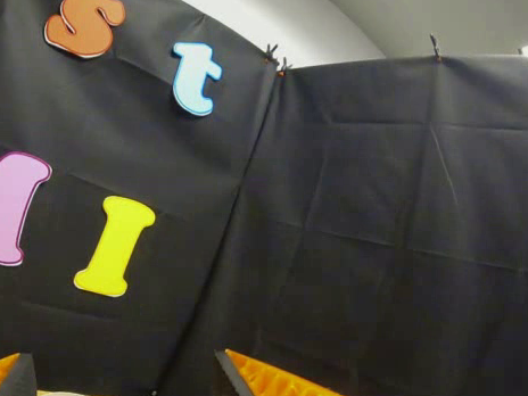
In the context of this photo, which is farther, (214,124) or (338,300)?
(214,124)

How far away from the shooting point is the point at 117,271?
0.916 meters

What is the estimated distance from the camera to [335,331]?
895 mm

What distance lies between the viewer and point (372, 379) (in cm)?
78.7

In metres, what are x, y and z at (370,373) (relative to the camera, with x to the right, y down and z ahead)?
(0.308, 0.472, 0.797)

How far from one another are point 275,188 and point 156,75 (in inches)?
21.30

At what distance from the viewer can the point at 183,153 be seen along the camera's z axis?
1.076 metres

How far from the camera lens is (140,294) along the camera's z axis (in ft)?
3.169

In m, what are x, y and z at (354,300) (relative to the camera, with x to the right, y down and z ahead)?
(0.254, 0.289, 0.914)

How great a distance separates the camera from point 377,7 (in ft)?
8.056

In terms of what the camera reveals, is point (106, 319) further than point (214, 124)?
No

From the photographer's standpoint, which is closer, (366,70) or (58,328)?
(58,328)

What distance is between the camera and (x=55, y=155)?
2.607ft

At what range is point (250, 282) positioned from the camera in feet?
3.521

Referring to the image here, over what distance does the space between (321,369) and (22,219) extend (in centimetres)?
87.9

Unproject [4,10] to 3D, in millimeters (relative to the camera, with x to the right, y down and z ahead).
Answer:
(-627, -588, 672)

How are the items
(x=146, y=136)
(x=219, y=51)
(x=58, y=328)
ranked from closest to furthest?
(x=58, y=328)
(x=146, y=136)
(x=219, y=51)

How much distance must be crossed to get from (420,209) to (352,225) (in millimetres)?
204

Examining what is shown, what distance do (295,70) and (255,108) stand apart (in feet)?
0.889

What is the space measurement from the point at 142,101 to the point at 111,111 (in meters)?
0.110

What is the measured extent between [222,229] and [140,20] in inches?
31.77

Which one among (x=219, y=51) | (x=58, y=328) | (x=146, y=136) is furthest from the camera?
(x=219, y=51)

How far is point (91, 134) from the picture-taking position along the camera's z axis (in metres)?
0.866
